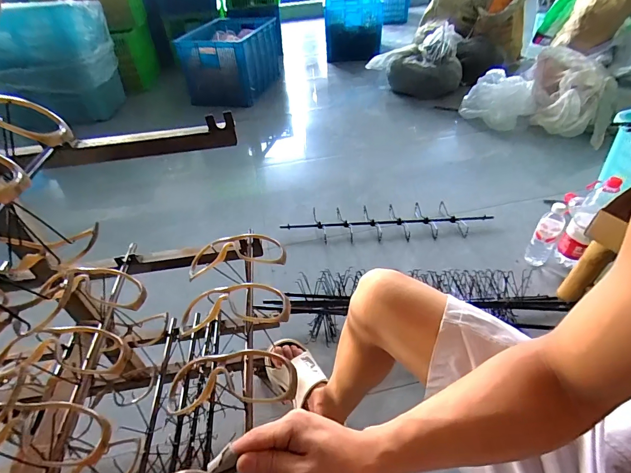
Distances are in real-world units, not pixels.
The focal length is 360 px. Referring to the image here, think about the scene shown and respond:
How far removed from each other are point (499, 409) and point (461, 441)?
44 millimetres

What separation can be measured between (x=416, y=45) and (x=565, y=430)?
2.01m

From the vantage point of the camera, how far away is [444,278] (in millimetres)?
909

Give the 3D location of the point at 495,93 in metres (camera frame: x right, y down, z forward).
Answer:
(0.822, -0.654, 1.628)

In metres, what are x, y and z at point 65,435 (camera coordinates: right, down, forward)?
(-0.278, 0.221, 0.397)

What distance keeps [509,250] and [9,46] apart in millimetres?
2463

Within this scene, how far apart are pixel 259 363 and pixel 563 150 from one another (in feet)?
5.21

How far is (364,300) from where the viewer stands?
0.48 meters

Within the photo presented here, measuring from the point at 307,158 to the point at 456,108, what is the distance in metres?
0.84

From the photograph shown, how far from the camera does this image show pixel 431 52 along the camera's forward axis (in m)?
1.83

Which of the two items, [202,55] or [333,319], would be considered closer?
[333,319]

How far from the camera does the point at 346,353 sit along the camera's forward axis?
22.28 inches

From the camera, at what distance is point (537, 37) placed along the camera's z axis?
2.18 metres

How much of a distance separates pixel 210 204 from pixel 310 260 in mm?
734

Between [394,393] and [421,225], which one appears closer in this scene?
[394,393]

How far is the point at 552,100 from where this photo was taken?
1643mm

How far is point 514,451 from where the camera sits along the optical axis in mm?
317

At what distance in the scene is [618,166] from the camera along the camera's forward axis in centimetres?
105.5

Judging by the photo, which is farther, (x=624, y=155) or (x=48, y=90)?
(x=48, y=90)

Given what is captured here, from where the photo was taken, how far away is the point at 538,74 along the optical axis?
1690 millimetres

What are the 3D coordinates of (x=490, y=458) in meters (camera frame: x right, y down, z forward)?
(0.155, 0.198, 0.318)

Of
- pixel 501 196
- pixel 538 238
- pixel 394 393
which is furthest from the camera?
pixel 501 196

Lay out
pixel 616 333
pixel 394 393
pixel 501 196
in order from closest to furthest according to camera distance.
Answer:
pixel 616 333 < pixel 394 393 < pixel 501 196
